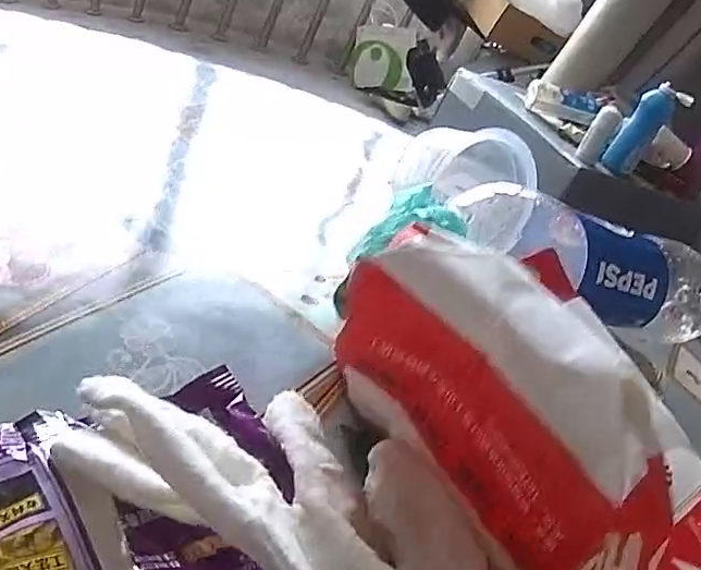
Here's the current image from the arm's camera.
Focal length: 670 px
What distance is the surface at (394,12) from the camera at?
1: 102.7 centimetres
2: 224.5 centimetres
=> 2: 224.5 centimetres
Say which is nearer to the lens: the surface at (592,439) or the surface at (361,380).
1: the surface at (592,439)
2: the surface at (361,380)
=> 1: the surface at (592,439)
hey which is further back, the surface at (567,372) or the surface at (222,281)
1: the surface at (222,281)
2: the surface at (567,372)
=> 1: the surface at (222,281)
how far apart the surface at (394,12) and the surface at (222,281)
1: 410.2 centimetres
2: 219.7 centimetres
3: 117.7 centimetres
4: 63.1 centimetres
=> 2: 219.7 centimetres
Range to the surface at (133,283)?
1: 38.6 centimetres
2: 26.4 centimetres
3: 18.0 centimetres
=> 2: 26.4 centimetres
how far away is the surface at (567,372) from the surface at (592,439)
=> 1.8 centimetres
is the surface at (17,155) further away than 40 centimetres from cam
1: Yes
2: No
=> 2: No
